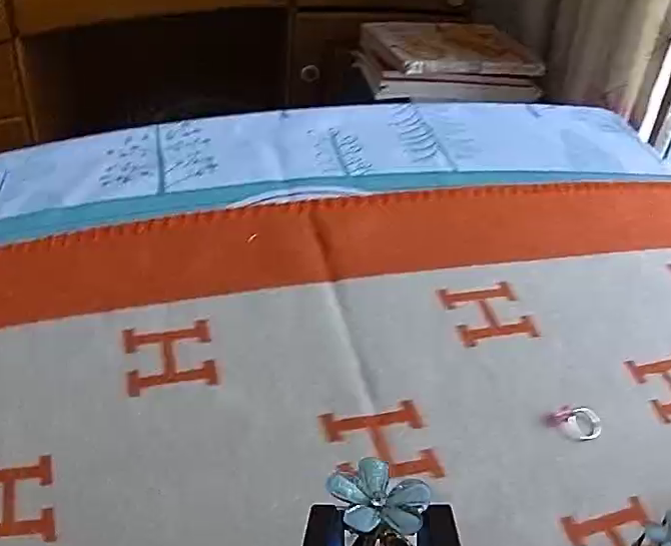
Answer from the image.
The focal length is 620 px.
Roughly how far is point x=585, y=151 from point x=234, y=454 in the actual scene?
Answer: Looks like 39.2 cm.
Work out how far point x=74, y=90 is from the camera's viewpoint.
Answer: Somewhere near 120.4 cm.
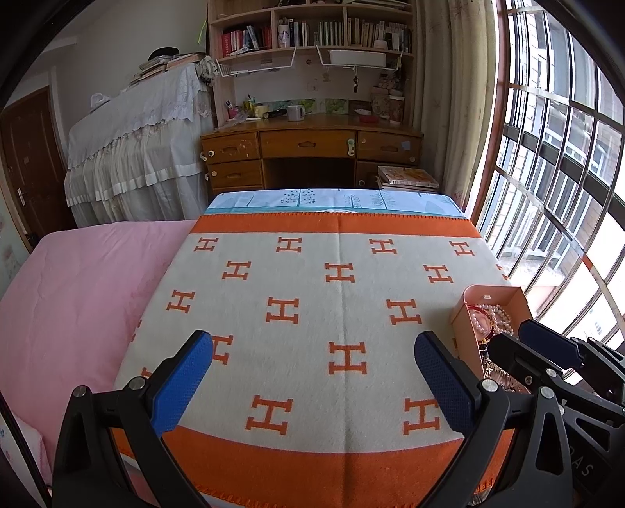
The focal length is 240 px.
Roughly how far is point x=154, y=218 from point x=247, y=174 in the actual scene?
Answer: Looks like 71.2 cm.
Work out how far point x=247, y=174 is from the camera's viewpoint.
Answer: Somewhere near 124.6 cm.
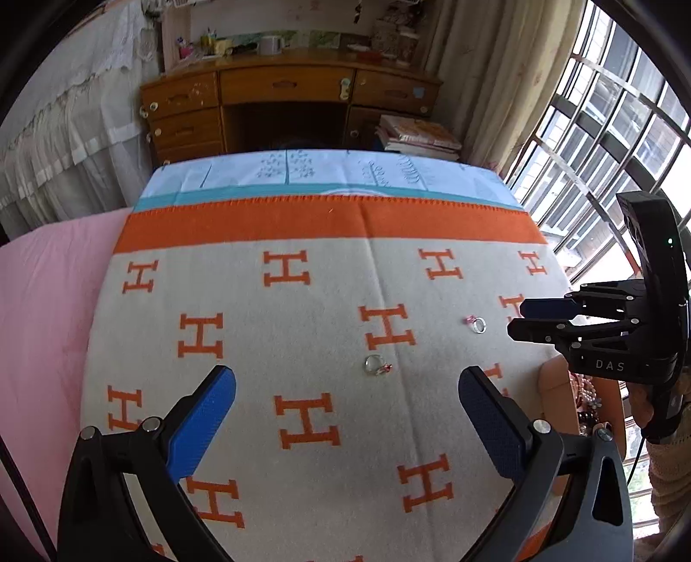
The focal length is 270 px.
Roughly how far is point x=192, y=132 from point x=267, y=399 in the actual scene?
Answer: Looks like 110.7 cm.
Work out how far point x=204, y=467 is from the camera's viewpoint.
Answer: Somewhere near 15.8 cm.
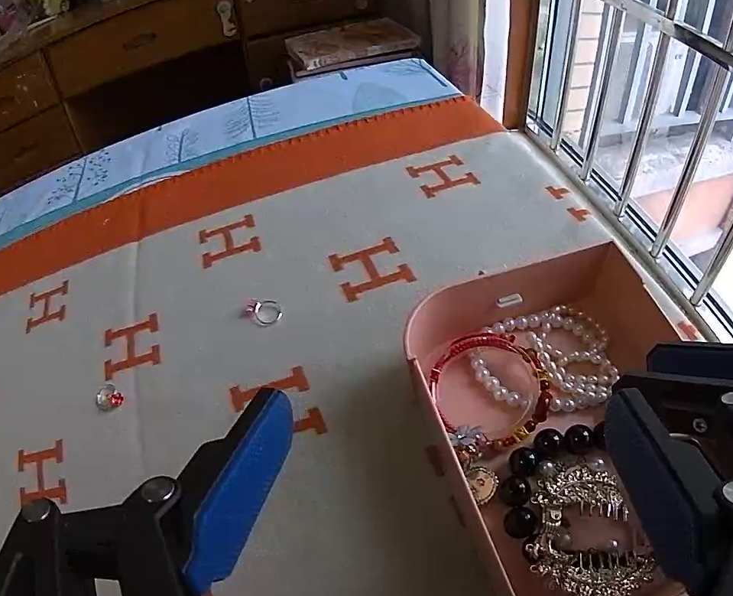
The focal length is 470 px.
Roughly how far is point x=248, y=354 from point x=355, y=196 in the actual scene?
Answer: Looks like 15.3 cm.
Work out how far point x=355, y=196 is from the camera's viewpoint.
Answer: Somewhere near 36.1 cm.
